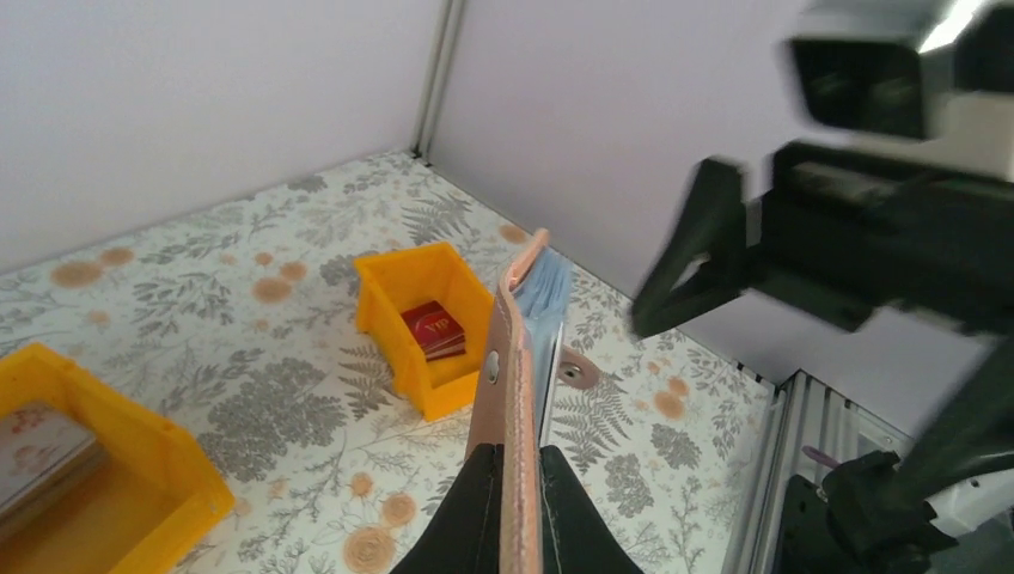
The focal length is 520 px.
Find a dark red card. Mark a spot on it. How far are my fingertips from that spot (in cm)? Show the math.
Where the fingertips would meet: pixel (519, 472), depth: about 9.5 cm
Dark red card: pixel (433, 329), depth: about 58.1 cm
Forward = object depth - fingertip depth = 58.1 - 9.5 = 48.6 cm
Right of the fingertips: about -8.7 cm
Down from the fingertips: about 1.5 cm
Straight-line distance = sqrt(forward^2 + right^2 + down^2) = sqrt(48.6^2 + (-8.7)^2 + 1.5^2) = 49.4 cm
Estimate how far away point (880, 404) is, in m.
0.730
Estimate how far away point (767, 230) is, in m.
0.222
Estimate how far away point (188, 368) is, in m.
0.477
